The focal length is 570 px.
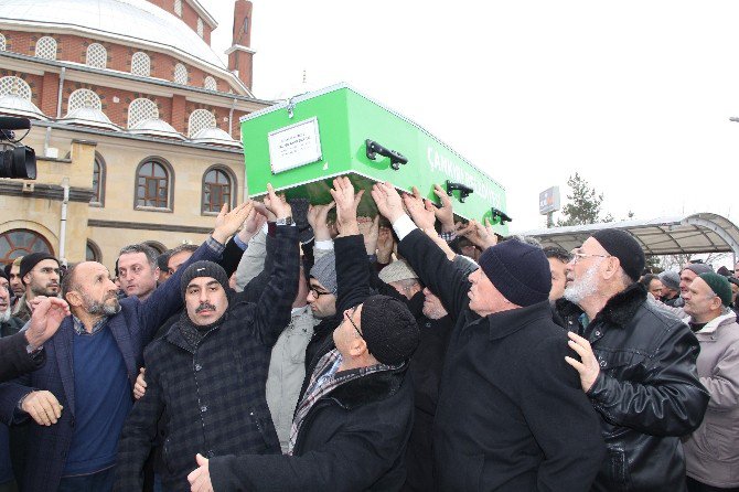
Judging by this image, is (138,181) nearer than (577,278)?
No

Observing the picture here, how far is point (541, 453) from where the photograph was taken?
7.71ft

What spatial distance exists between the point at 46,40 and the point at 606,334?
37.2 m

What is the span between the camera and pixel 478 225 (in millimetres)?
4141

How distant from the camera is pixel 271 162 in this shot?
3283mm

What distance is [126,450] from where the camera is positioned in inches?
123

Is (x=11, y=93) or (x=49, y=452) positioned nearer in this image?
(x=49, y=452)

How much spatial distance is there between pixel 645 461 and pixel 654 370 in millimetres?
418

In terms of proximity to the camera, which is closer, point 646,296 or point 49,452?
point 646,296

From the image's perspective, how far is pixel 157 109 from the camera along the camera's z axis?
32156 millimetres

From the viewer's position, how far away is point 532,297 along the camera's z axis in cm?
252

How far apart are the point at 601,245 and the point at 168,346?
2.42 meters

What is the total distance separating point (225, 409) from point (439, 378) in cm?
118

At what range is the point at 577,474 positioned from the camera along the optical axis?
218 centimetres

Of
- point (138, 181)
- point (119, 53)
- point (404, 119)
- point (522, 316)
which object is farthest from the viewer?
point (119, 53)

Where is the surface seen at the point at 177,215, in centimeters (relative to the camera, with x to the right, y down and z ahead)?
(-912, -144, 2714)

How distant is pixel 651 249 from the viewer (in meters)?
13.1

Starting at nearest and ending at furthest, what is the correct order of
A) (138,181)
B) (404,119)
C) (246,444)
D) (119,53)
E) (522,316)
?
(522,316)
(246,444)
(404,119)
(138,181)
(119,53)

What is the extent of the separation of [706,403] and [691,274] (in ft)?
10.2

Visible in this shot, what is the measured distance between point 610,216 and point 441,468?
57042mm

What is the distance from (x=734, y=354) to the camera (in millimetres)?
3814

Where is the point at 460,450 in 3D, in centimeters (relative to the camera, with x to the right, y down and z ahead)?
(38, 85, 239)

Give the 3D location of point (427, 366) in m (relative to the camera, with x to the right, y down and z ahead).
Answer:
(0.33, 0.69, 3.27)
